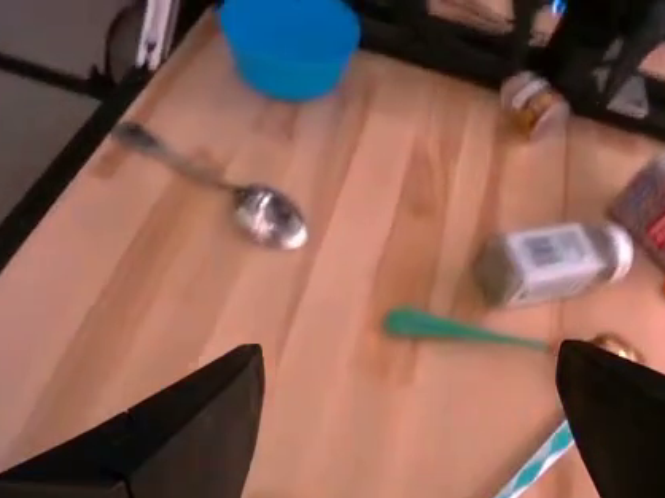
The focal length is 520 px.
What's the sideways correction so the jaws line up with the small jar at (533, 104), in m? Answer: 0.131 m to the right
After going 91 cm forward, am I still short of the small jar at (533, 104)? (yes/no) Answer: no
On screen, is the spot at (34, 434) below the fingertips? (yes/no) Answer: yes
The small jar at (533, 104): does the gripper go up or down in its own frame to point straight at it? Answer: up
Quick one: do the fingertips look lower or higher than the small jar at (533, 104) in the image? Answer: lower
